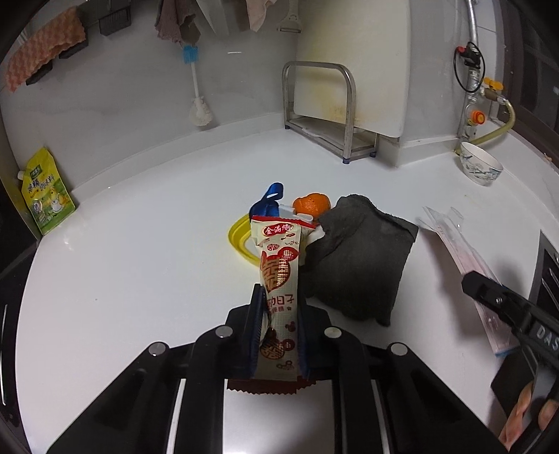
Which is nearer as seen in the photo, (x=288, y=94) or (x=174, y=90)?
(x=174, y=90)

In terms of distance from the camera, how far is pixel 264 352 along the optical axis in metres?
0.095

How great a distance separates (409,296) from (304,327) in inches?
5.86

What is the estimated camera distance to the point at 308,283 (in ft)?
0.614

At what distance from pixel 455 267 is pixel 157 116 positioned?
0.551 m

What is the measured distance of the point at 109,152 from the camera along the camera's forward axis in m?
0.338

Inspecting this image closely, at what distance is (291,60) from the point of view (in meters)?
0.387

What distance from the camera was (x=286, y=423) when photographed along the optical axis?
10.8 cm

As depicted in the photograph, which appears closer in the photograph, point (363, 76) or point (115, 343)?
point (115, 343)

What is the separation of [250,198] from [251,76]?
0.298 meters

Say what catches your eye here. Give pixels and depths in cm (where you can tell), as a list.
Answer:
- dark grey cloth (360,261): 19.1 cm
- cutting board (324,114): 35.9 cm
- blue clip (268,203): 22.3 cm
- flowered bowl (479,169)
- yellow ring lid (238,239)
- orange (309,203): 22.2 cm

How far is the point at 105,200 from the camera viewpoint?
0.338m

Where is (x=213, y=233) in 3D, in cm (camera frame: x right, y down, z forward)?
(-7.8, 0.7, 25.0)

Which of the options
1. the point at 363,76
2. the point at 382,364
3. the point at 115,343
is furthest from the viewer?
the point at 363,76

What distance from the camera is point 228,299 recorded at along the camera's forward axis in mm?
187

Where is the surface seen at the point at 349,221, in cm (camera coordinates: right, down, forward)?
(6.8, -0.6, 20.5)

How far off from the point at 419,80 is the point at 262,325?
42.1 centimetres

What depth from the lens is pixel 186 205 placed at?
29.5 centimetres
